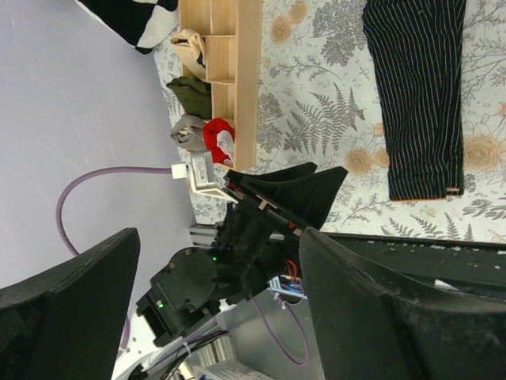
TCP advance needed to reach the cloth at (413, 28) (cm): 31
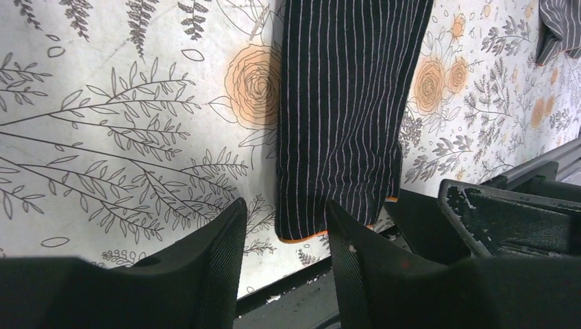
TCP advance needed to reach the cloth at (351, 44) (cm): 7
